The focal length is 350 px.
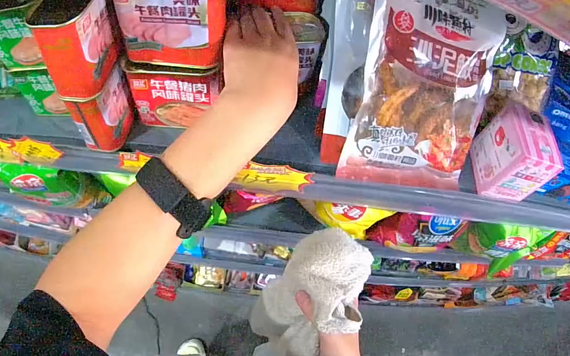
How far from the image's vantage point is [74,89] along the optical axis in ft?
0.840

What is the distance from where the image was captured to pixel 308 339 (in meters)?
0.339

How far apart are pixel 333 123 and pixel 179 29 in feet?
0.612

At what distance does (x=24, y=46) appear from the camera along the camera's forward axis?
249mm

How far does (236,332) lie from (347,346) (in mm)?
980

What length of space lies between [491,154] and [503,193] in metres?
0.056

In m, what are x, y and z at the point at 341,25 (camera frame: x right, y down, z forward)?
(0.061, -0.152, 0.325)

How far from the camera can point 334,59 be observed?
343 mm

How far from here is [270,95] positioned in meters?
0.267

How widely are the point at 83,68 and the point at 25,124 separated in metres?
0.198

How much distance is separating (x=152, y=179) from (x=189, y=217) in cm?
3.8

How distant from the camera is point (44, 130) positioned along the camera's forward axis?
0.346 m

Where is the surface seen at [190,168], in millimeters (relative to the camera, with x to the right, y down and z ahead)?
(-64, -7, 232)

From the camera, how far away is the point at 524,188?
1.189 ft

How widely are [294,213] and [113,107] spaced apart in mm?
368

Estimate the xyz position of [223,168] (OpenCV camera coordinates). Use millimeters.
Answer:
(-44, -7, 247)

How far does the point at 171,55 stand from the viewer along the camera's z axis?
11.19 inches

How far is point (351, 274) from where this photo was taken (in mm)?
326
